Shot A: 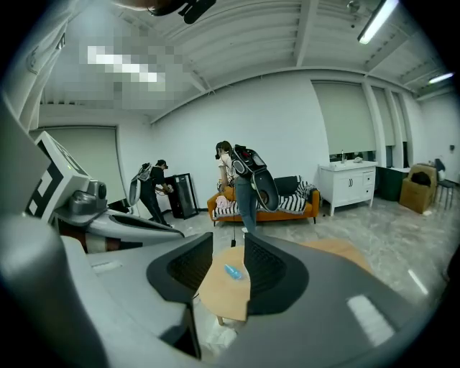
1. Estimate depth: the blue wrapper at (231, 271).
~52 cm.
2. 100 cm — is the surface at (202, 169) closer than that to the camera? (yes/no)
No.
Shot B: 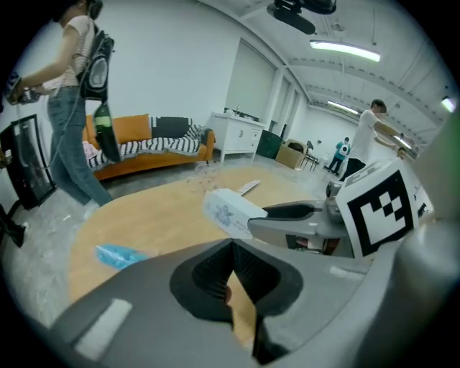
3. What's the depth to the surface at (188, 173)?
~136 cm.
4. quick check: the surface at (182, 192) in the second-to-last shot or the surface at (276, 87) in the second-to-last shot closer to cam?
The surface at (276, 87) in the second-to-last shot.
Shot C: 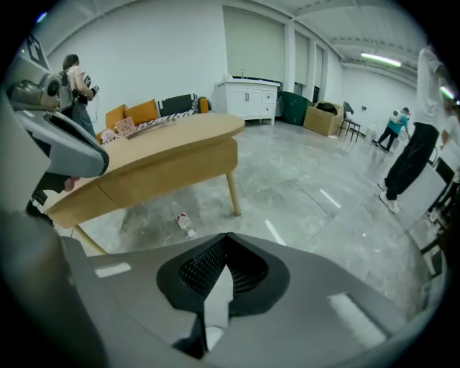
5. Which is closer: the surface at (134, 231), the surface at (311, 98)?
The surface at (134, 231).
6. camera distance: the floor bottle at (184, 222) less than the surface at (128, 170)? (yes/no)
No.
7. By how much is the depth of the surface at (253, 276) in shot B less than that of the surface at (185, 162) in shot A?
250 cm.
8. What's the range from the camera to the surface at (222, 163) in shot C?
~31 cm.
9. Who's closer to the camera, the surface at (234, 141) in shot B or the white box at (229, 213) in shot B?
The white box at (229, 213) in shot B.
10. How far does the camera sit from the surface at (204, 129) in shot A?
~226 cm.
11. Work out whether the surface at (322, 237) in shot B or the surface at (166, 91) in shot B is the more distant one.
The surface at (166, 91) in shot B.
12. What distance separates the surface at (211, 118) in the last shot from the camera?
~42 cm.
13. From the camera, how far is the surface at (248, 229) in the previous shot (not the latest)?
~17 cm.
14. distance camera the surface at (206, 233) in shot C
~51 cm.
